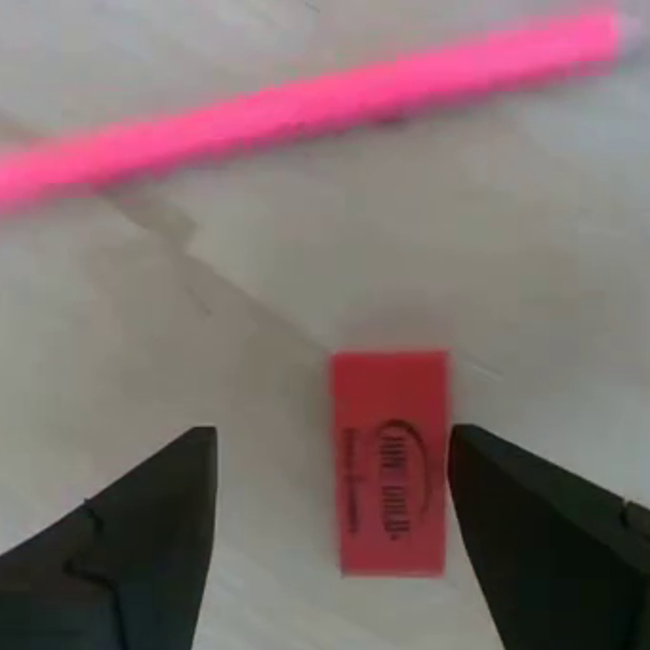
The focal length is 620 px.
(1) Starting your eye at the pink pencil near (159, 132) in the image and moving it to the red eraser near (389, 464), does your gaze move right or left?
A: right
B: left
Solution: A
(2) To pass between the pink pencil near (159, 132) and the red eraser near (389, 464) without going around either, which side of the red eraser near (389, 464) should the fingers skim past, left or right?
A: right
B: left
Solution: B
